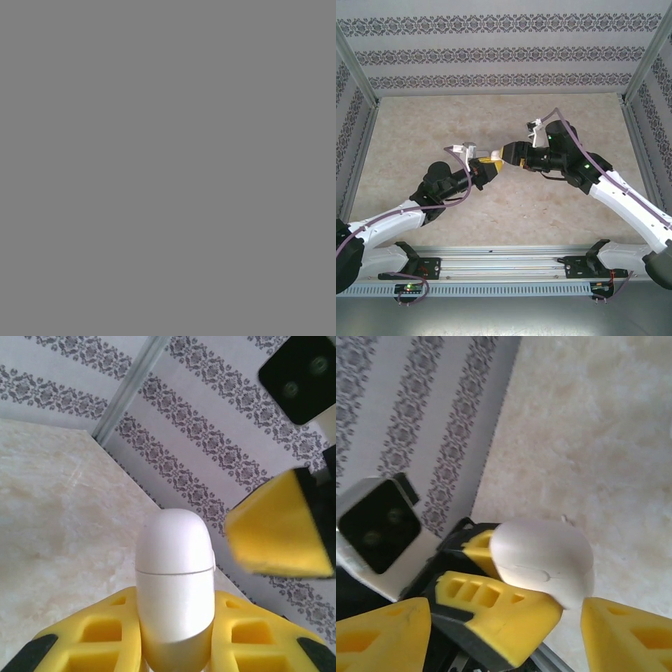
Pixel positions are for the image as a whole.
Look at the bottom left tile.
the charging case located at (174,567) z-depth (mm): 64
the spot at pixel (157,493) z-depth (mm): 809
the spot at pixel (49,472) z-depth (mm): 546
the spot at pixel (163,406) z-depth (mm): 768
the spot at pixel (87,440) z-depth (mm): 764
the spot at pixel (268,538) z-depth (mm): 120
